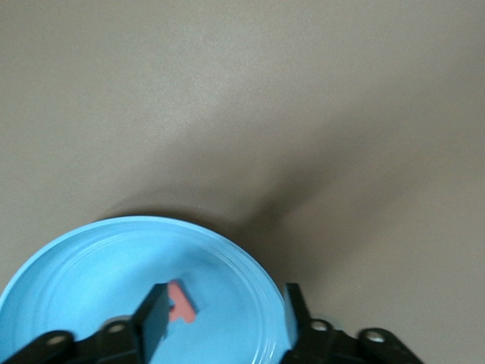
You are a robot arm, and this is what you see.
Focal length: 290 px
Work out how far the gripper fingertips are from the blue plate at <89, 277>. I'd put it at 104 millimetres.
